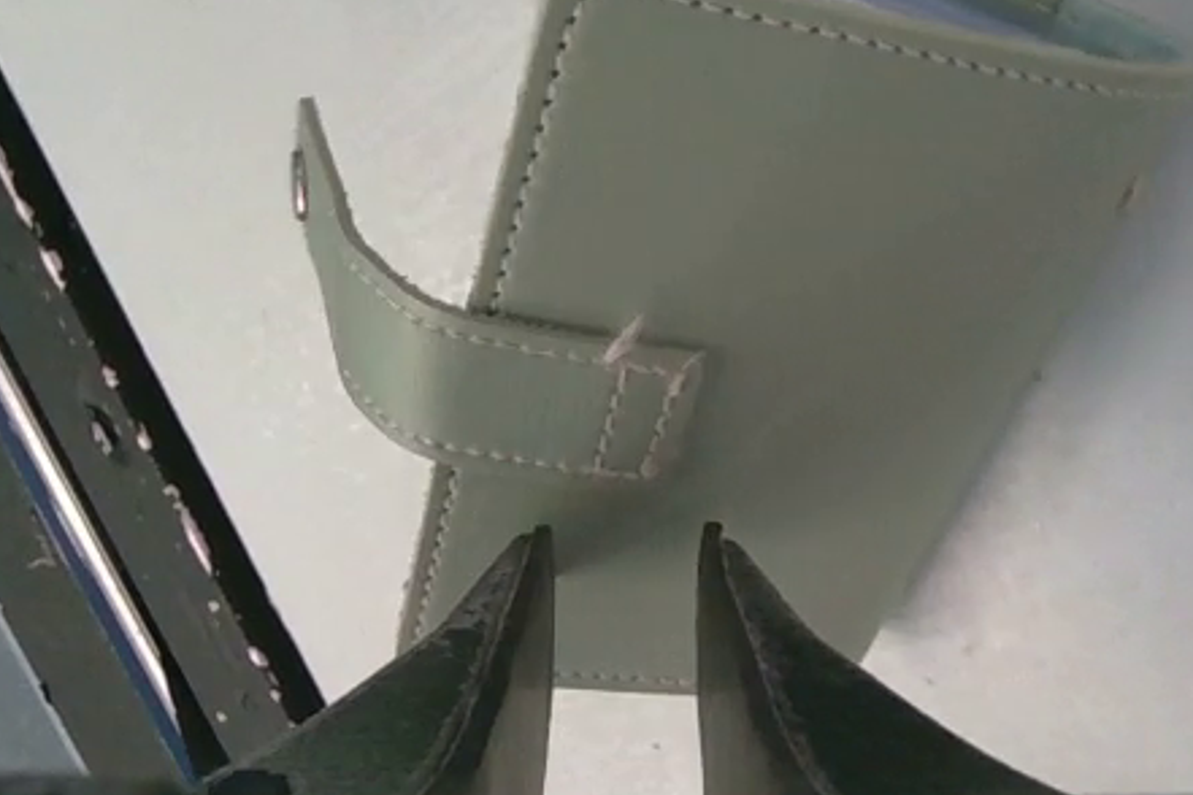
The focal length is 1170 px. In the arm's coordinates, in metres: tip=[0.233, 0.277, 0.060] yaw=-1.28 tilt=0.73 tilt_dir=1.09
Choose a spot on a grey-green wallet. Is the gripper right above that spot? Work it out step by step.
Grey-green wallet: pixel (821, 187)
Spot straight below the gripper: (622, 557)
Gap right in the image ~ 0.023 m
Gap up in the image ~ 0.049 m
Image right, in the arm's axes = (cos(yaw), sin(yaw)) = (cos(-1.28), sin(-1.28)) = (0.287, -0.958)
Image up, in the arm's axes = (-sin(yaw), cos(yaw)) = (0.958, 0.287)
Move = gap right * image right + gap up * image up = 0.023 * (0.287, -0.958) + 0.049 * (0.958, 0.287) = (0.054, -0.008) m
Target = tip + move = (0.233, 0.277) + (0.054, -0.008) = (0.287, 0.269) m
Distance to move = sqrt(0.054**2 + (-0.008)**2) = 0.055 m
Lined up (within 0.02 m)? 0.055 >= 0.02, so no
